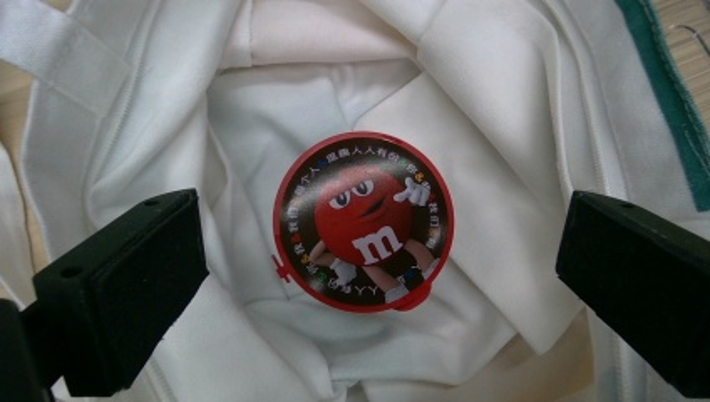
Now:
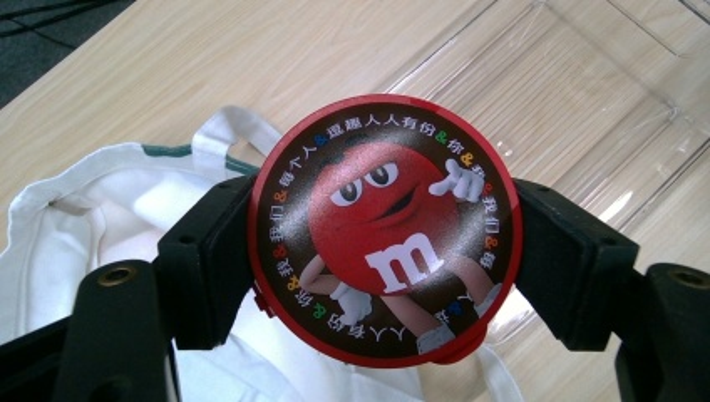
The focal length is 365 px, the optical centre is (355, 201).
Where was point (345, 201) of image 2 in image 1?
moved
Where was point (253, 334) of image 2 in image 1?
hidden
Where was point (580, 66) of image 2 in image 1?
out of view
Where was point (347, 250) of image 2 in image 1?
moved
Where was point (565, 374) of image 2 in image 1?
out of view
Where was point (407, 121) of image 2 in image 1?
moved
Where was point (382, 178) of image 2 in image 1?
moved
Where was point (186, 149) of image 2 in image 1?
out of view
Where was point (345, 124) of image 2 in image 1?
moved
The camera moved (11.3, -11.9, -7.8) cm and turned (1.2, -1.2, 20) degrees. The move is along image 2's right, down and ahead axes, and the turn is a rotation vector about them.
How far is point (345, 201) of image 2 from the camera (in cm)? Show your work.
In image 1: it moved, so can't triangulate
Depth by eye ≈ 8.6 cm
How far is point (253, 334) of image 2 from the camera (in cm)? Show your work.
In image 1: hidden, so can't triangulate
Depth by eye ≈ 28.2 cm
